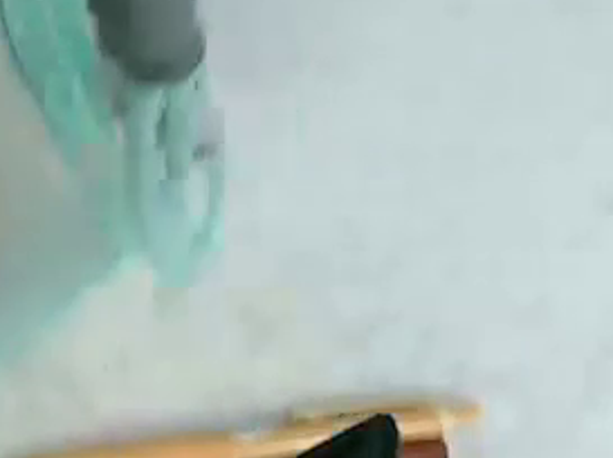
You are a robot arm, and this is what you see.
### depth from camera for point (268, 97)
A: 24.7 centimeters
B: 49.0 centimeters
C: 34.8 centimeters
C

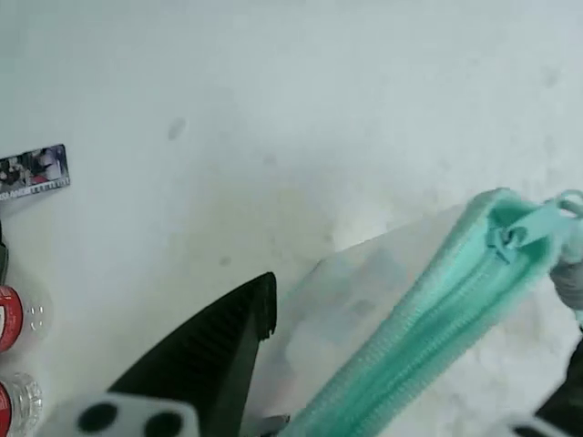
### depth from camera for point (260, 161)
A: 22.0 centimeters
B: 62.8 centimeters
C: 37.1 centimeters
C

